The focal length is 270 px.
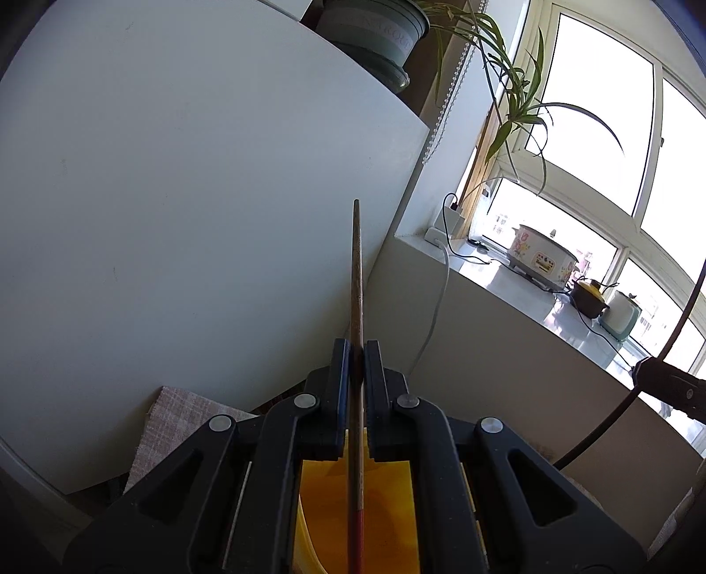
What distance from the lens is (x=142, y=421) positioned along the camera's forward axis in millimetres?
206

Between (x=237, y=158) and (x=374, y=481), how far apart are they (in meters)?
0.301

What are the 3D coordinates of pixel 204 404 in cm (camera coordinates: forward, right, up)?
(24.5, -16.5, -13.8)

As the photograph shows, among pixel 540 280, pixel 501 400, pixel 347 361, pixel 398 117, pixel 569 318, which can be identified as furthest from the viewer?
pixel 540 280

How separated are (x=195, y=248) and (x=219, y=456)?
18.0cm

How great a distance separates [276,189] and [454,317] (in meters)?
0.340

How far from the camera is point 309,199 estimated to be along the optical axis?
0.270m

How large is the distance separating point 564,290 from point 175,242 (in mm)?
1106

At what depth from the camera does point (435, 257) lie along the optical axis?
441mm

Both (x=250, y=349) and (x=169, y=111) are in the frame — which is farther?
(x=250, y=349)

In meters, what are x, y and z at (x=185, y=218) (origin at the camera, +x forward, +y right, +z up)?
(0.170, -0.124, 0.045)

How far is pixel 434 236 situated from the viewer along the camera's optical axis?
1.779 ft

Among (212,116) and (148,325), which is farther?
(148,325)

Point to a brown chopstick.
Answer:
[357, 273]

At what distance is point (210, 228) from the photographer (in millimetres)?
193

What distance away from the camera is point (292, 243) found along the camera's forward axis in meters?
0.287

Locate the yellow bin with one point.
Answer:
[390, 515]

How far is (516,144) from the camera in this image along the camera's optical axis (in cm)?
87.2

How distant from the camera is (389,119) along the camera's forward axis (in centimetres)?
29.5
